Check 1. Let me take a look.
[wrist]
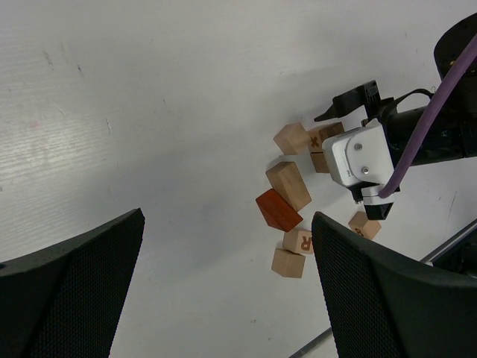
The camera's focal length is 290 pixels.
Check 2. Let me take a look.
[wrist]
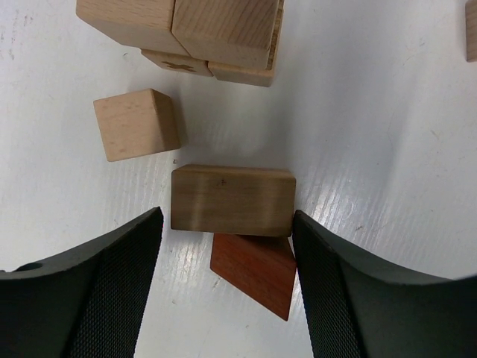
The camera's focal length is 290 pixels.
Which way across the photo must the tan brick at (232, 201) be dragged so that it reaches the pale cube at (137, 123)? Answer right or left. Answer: left
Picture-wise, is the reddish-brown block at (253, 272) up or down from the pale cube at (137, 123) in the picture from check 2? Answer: down
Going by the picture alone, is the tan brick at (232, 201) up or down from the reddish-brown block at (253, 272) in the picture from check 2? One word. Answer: up
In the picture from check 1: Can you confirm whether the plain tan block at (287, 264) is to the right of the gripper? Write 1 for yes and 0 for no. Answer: 1
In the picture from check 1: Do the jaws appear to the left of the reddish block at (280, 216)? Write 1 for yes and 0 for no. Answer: 1
